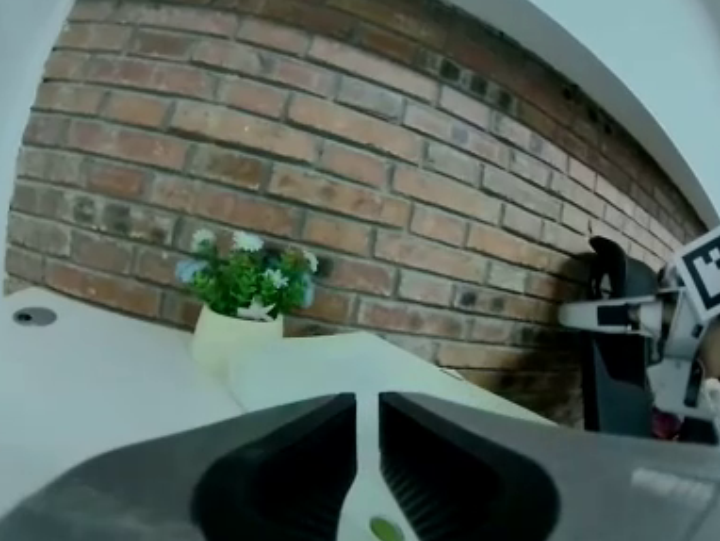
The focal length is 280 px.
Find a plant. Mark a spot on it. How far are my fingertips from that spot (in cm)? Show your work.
Where the fingertips would meet: pixel (382, 379), depth ~ 11.0 cm
Plant: pixel (257, 283), depth ~ 35.7 cm
Ahead = object depth - fingertip depth = 35.7 - 11.0 = 24.7 cm
Right of the fingertips ~ -14.6 cm
Down from the fingertips ~ -0.8 cm
Total distance = sqrt(ahead**2 + right**2 + down**2) = sqrt(24.7**2 + (-14.6)**2 + (-0.8)**2) = 28.7 cm
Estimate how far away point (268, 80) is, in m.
0.401
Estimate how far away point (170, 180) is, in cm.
37.9
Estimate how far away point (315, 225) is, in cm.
44.3
